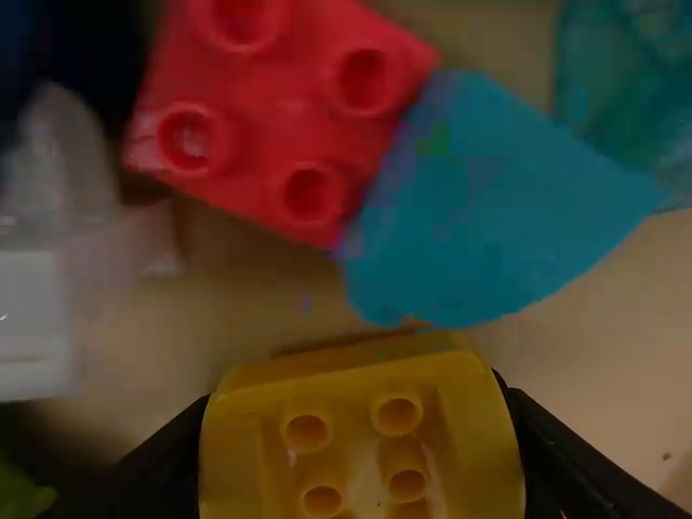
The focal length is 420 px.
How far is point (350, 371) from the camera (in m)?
0.08
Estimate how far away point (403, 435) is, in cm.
8.0
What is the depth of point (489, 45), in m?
0.08
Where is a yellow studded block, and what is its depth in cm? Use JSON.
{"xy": [346, 384], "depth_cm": 7.8}
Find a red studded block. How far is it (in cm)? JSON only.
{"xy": [255, 119], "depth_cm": 6.0}
